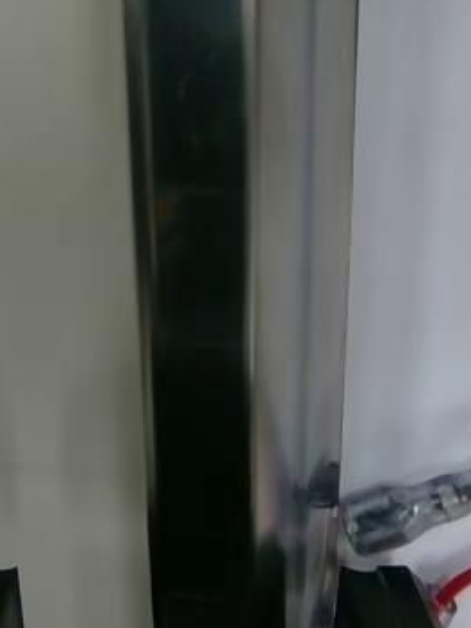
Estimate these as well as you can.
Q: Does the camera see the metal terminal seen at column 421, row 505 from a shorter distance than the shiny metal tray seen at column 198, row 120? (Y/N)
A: N
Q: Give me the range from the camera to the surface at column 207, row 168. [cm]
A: 6.0 cm
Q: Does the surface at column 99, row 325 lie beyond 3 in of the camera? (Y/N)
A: Y
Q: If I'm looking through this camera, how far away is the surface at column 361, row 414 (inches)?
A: 4.0 in
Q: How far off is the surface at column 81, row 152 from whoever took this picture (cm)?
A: 9.0 cm
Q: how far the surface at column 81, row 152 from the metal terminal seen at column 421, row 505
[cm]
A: 6.9 cm
